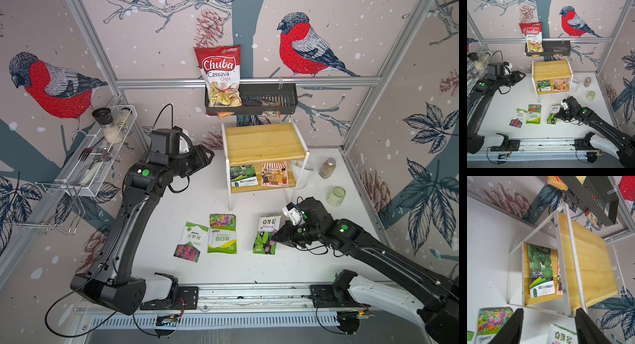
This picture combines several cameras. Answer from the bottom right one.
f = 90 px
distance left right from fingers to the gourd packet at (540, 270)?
Left by 3.4 cm.
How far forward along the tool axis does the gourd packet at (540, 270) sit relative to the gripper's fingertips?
23.2 cm.
